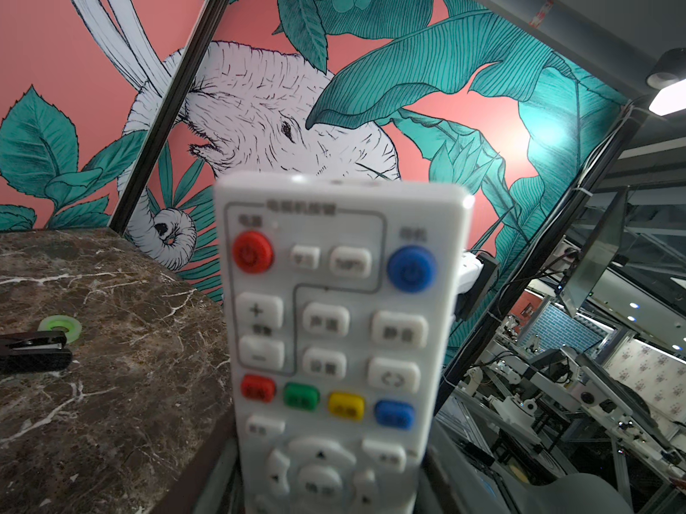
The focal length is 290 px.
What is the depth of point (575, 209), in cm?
70.1
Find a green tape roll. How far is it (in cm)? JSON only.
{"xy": [62, 324], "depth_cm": 45.9}
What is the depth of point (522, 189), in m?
0.724
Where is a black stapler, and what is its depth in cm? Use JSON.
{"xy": [12, 356], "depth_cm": 36.0}
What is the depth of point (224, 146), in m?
0.816
